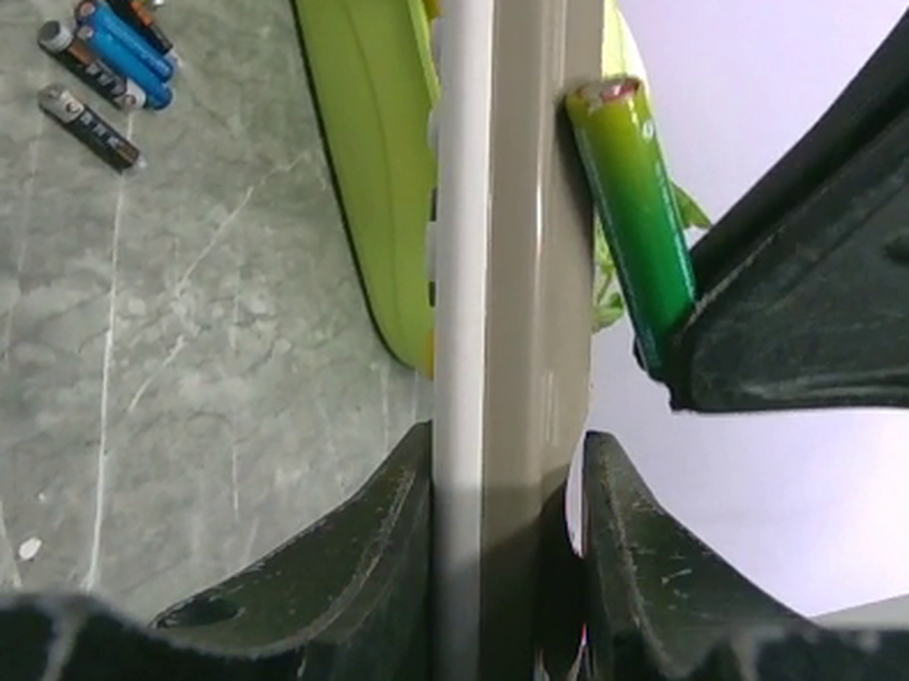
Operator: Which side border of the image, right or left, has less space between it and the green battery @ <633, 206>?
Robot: Right
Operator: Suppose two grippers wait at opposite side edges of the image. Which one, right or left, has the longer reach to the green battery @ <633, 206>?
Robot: Left
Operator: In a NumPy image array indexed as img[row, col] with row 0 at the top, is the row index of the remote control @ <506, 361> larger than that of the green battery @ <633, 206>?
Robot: Yes
